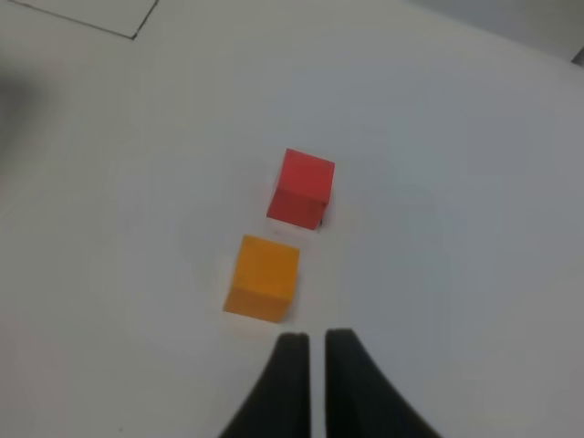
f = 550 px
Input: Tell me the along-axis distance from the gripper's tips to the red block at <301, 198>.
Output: Roughly 0.278 m.
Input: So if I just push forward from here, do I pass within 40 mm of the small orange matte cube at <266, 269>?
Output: No.
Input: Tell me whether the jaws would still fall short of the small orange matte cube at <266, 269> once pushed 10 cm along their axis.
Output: Yes.
